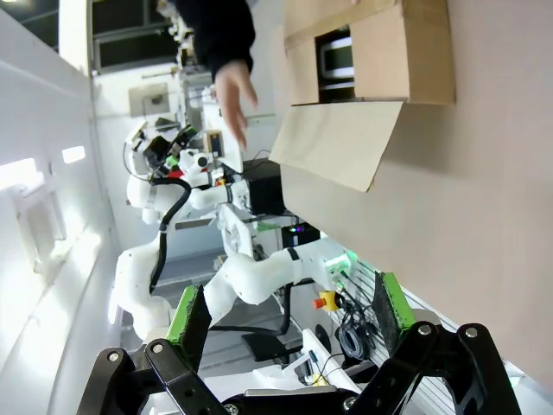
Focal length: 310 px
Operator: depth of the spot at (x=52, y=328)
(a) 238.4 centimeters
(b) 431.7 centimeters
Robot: (a) 238.4 centimeters
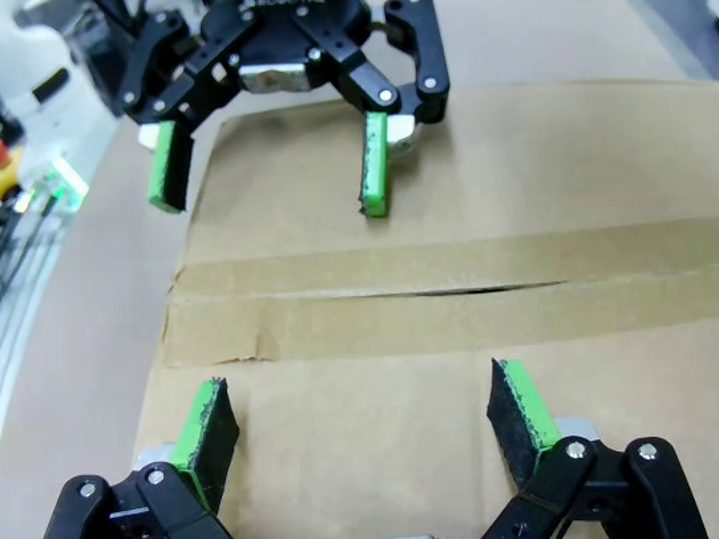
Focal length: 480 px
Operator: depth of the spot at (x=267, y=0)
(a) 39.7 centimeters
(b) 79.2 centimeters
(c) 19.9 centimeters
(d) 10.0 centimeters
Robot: (c) 19.9 centimeters
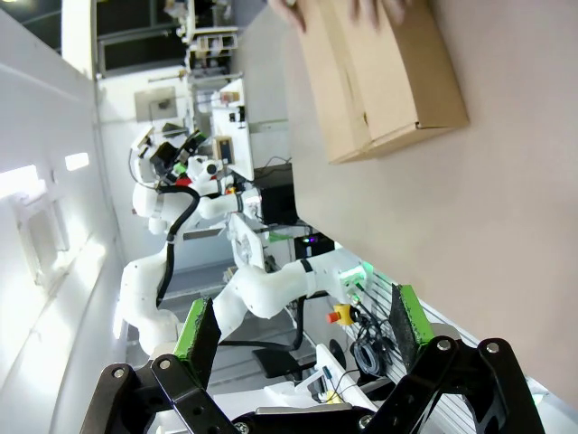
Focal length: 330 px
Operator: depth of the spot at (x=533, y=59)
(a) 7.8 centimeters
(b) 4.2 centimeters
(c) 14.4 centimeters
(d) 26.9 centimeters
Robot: (d) 26.9 centimeters
